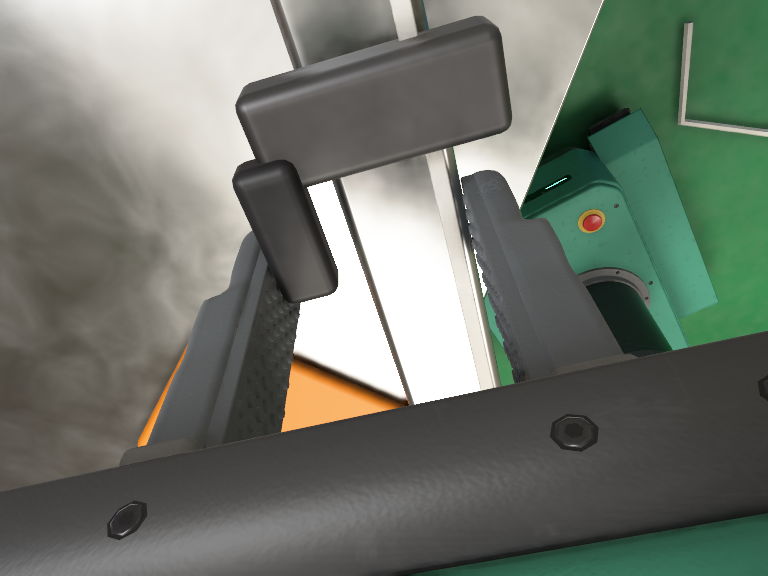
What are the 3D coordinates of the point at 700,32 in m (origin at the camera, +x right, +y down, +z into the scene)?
(0.588, -0.475, 1.055)

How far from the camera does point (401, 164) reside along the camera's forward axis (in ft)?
0.44

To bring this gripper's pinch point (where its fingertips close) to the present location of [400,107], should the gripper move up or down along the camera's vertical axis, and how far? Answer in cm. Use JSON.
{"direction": "up", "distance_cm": 2.1}

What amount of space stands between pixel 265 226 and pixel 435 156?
4.1 centimetres

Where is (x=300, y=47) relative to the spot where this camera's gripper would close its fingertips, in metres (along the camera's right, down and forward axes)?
(-0.016, -0.035, -0.035)

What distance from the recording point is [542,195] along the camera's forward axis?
1041 mm

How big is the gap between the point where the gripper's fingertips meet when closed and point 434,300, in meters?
0.02

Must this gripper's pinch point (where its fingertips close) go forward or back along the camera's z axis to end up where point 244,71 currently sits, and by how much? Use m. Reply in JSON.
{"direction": "forward", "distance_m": 0.127}

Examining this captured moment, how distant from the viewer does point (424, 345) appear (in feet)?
0.54

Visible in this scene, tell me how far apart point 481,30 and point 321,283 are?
0.205ft

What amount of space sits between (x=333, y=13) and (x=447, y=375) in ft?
0.34

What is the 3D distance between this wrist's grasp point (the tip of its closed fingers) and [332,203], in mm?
174

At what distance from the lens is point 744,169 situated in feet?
3.97

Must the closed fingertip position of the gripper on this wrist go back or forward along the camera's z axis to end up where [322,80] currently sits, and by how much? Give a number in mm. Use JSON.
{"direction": "back", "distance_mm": 43}

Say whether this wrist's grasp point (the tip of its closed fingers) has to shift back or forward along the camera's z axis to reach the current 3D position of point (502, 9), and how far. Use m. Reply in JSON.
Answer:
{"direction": "forward", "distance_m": 0.111}

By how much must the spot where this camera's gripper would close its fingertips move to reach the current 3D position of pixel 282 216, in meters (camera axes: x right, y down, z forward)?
(-0.020, 0.000, -0.031)

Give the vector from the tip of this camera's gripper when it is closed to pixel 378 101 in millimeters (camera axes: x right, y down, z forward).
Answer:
(1, -22, -41)

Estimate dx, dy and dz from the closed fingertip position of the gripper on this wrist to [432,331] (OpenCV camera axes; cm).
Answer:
(1.6, 2.7, 1.0)

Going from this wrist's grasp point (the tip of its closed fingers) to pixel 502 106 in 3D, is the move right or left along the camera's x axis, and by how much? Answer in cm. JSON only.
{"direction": "right", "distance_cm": 2.5}

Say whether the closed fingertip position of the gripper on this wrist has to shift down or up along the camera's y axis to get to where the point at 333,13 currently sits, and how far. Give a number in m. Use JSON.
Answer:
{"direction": "up", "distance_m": 0.040}
